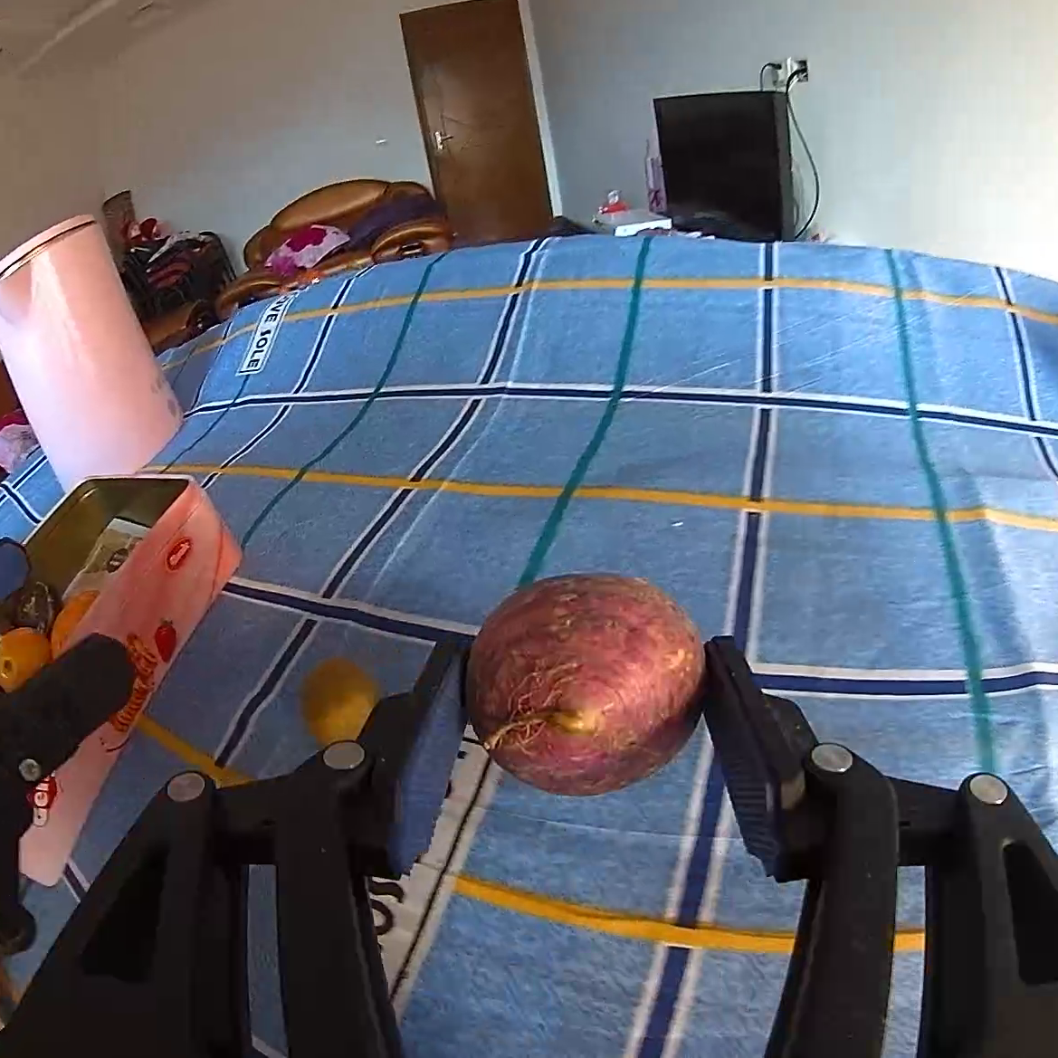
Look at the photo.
- Planning a pinch grasp on the reddish-purple round fruit: how wide is it? Roughly is fine.
- 2 inches
- depth from camera for the pink tin
Roughly is fine.
- 7 inches
- The reddish-purple round fruit and the blue checked cloth: which of them is farther from the lens?
- the blue checked cloth
